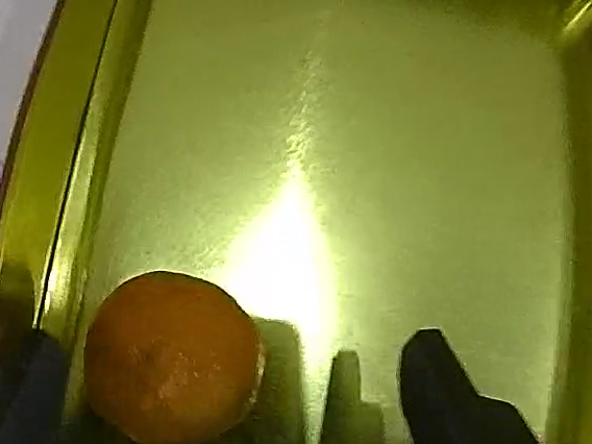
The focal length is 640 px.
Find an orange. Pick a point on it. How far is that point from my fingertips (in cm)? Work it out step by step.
Where the fingertips would meet: pixel (231, 342), depth ≈ 13.1 cm
Orange: pixel (170, 343), depth ≈ 12.9 cm
Ahead = object depth − fingertip depth = 12.9 − 13.1 = -0.2 cm
Right of the fingertips ≈ -1.2 cm
Down from the fingertips ≈ 0.0 cm
Distance = √(ahead² + right² + down²) = √((-0.2)² + (-1.2)² + 0.0²) = 1.2 cm
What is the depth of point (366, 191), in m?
0.17
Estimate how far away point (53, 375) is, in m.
0.10
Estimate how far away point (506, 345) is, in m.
0.16
